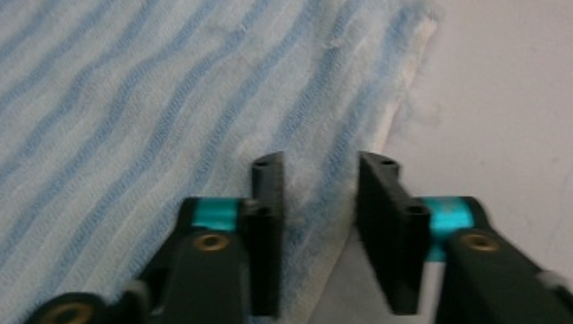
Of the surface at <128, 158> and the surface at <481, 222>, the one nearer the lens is the surface at <481, 222>.
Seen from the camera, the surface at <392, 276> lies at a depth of 7.4 cm.
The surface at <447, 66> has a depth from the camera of 13.2 cm.
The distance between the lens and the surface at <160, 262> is 6.9 cm.
